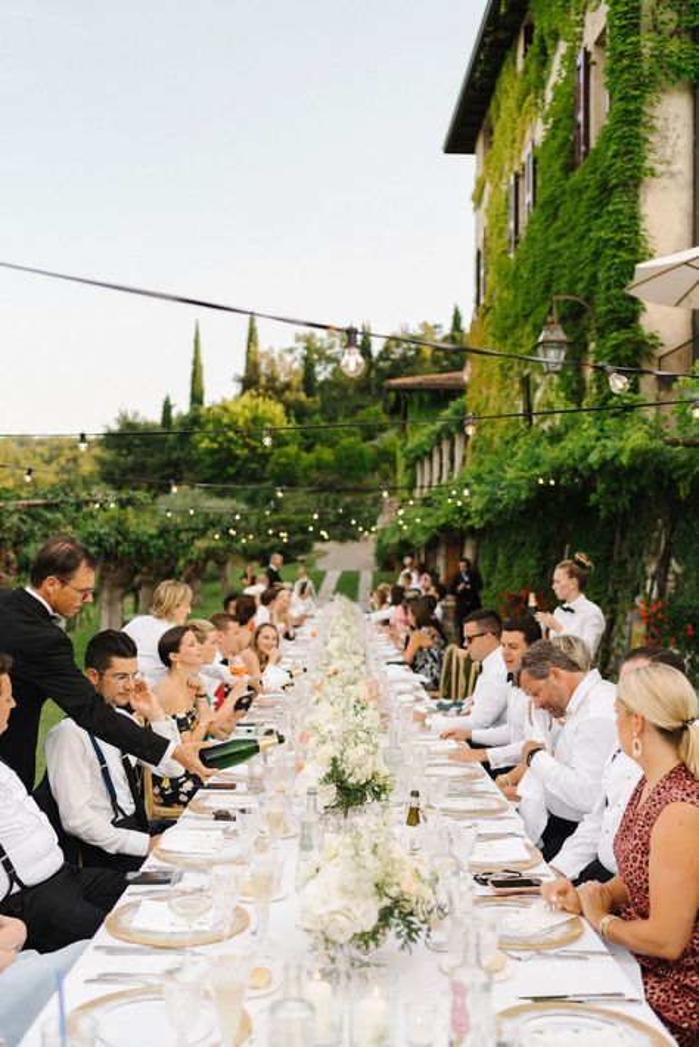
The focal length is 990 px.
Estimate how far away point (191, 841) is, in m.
3.260
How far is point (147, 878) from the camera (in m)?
2.883
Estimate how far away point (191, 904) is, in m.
2.400
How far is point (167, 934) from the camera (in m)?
2.428
